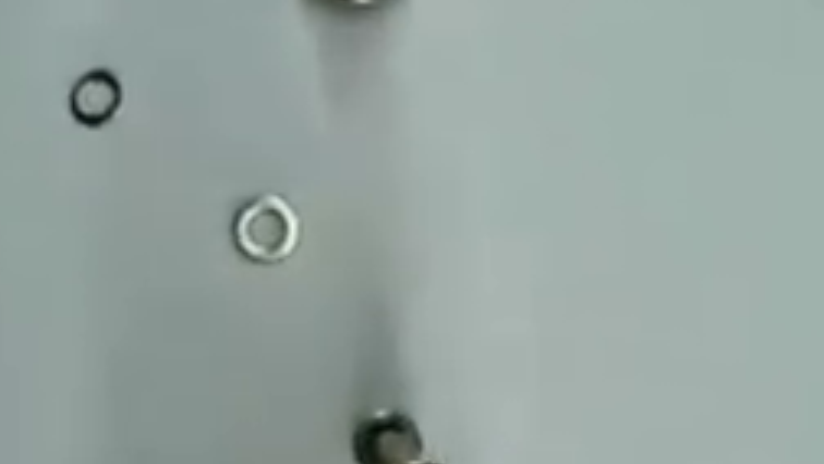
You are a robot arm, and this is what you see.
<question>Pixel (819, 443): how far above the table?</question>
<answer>0.0 cm</answer>
